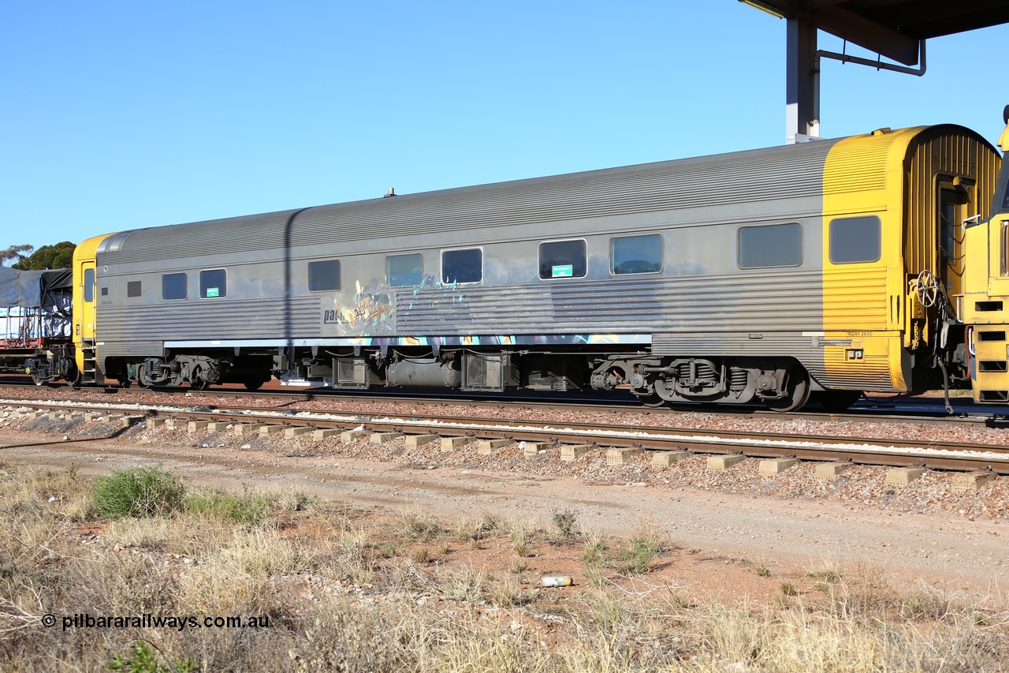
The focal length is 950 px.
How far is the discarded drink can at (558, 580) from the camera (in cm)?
612.5
